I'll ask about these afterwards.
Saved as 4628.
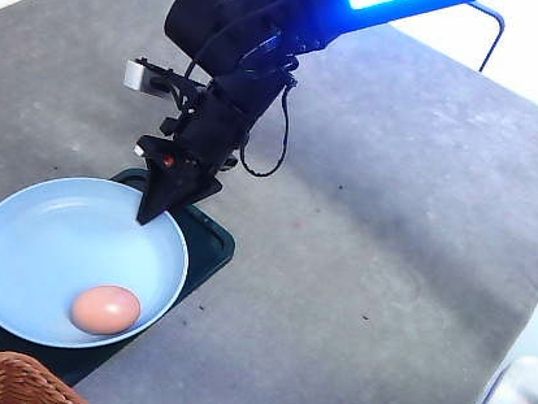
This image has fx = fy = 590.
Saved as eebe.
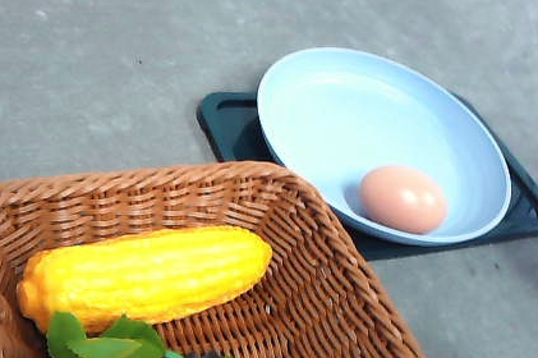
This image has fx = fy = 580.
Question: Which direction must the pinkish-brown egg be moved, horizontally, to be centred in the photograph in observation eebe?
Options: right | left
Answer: left

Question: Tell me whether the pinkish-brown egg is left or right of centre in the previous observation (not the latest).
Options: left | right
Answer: left

